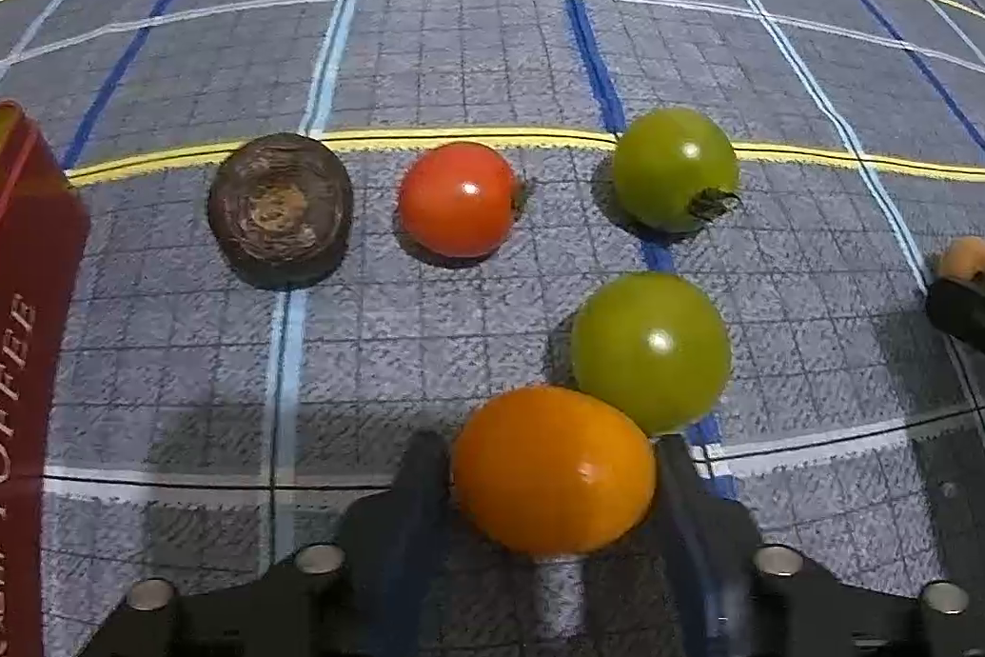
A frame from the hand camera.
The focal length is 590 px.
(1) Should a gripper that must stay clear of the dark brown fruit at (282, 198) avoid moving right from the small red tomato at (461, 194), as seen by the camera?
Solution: no
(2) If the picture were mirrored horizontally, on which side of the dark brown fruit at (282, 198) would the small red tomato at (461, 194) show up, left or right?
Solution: left
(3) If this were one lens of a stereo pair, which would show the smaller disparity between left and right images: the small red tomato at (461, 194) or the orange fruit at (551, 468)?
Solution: the small red tomato
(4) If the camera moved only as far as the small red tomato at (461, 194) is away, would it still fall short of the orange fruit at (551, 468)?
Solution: no
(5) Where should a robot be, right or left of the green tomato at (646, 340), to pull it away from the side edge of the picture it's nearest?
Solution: left
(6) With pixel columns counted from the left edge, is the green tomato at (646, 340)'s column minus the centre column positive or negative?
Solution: positive
